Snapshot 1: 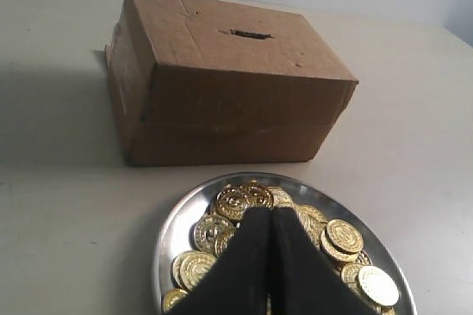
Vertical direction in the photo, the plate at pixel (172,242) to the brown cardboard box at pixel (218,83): up.
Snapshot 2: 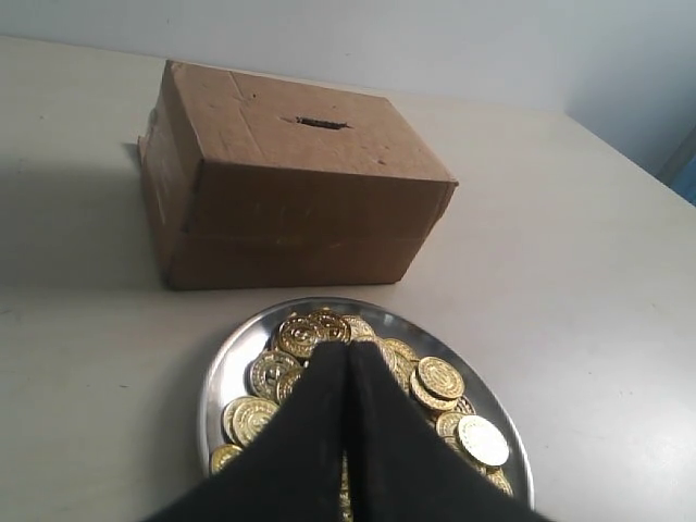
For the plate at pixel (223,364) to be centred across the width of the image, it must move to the right.
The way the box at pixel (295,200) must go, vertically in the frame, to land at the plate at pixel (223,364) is down.
